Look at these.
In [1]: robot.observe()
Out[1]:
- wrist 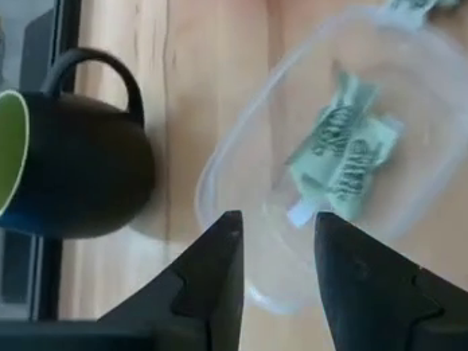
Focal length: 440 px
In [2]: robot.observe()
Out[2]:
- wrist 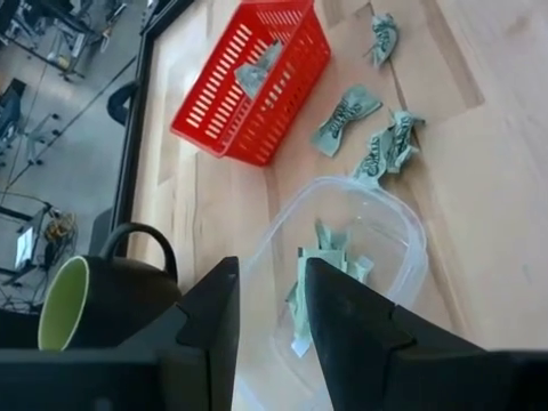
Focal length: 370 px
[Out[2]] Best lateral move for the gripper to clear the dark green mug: right.
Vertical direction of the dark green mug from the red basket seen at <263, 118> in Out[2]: down
